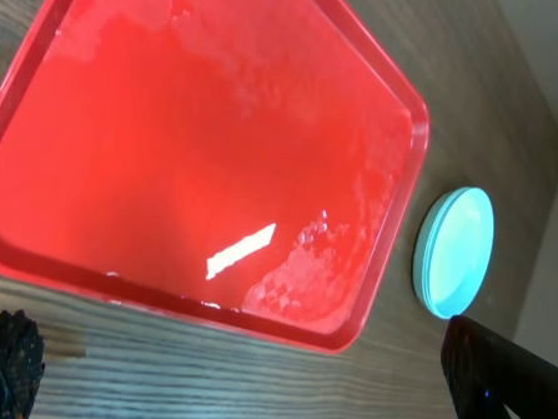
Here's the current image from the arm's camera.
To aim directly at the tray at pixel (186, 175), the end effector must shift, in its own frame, down.
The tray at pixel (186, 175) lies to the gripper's left.
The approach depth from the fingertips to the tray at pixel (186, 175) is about 205 mm.
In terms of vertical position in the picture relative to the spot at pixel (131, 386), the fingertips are further up.
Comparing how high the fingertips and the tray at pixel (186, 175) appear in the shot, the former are lower.
